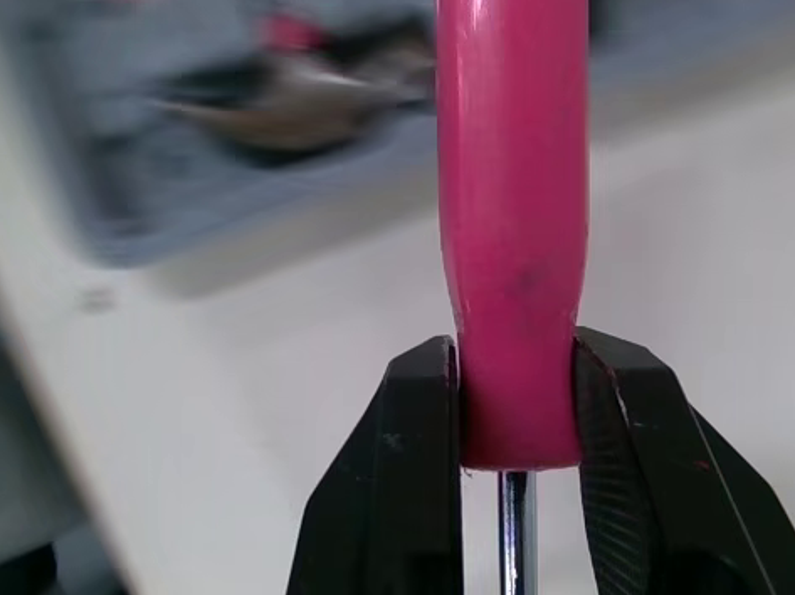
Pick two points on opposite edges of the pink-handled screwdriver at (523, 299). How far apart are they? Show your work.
Physical span: about 1.7 cm
Endpoints: (452, 299), (579, 299)
Apparent span = 579 - 452 = 127 px
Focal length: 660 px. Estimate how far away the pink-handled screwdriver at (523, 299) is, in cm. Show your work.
Depth = focal length * physical span / apparent span = 660 * 1.7 / 127 = 8.8 cm
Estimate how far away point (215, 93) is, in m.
0.18
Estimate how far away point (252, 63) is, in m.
0.17
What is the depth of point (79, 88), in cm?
17.9
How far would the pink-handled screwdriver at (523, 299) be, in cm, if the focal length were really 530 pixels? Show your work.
Depth = focal length * physical span / apparent span = 530 * 1.7 / 127 = 7.1 cm
